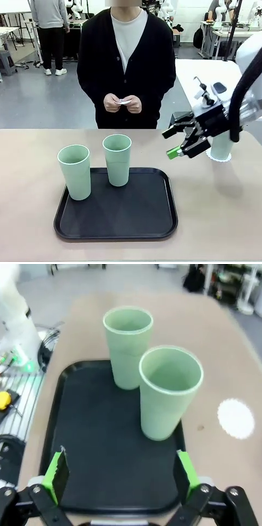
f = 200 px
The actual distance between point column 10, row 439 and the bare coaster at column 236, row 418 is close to fifty-nine centimetres.
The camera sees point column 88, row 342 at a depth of fifty-four centimetres.
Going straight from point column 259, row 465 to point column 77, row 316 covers sixty-seven centimetres.
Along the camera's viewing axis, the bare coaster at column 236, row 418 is forty centimetres out.
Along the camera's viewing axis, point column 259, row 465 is thirty-three centimetres out.
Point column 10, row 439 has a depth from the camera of forty-nine centimetres.
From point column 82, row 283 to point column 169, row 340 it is two hundred ninety-three centimetres.
